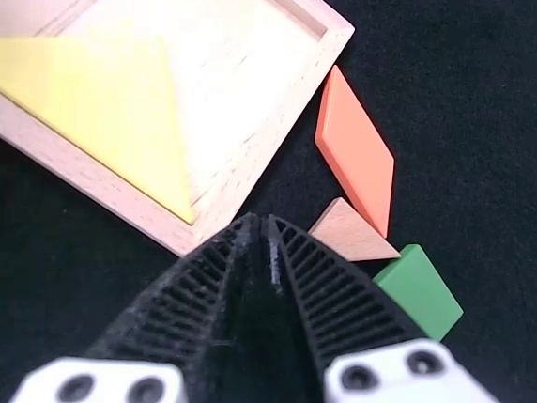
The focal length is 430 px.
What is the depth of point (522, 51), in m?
0.24
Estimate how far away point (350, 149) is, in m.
0.18
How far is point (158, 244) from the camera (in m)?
0.15
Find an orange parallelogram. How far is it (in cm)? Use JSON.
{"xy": [356, 149], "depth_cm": 17.9}
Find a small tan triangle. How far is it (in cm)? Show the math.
Pixel: (351, 235)
Edges: (323, 213), (377, 259)
Apparent size = √((377 - 323)² + (259 - 213)²) = 71 px
True size ≈ 2.8 cm
Depth = focal length · true size / apparent size = 430 · 2.8 / 71 = 17.0 cm
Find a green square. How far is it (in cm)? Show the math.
Pixel: (421, 291)
Edges: (393, 260), (456, 322)
Apparent size = √((456 - 393)² + (322 - 260)²) = 88 px
True size ≈ 3.6 cm
Depth = focal length · true size / apparent size = 430 · 3.6 / 88 = 17.6 cm
